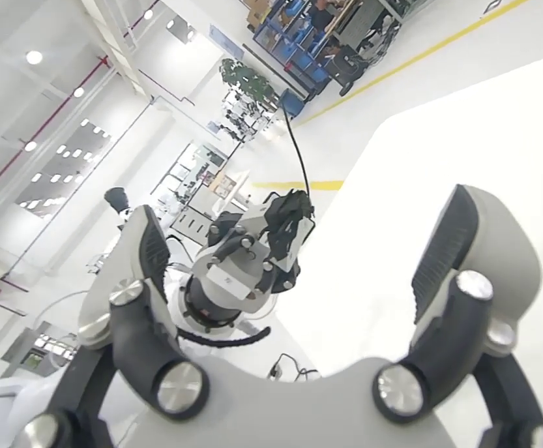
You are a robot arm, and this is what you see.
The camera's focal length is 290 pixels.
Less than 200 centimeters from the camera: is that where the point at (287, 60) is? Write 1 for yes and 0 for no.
0

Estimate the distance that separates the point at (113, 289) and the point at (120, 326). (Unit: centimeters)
Around 1.7 centimeters.

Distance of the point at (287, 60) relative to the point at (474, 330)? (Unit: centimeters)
506.7 centimeters or so.

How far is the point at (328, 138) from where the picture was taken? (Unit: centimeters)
It's roughly 326.6 centimeters from the lens.

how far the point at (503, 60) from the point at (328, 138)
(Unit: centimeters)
Estimated: 193.3 centimeters.

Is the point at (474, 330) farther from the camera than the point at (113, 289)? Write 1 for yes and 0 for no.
0

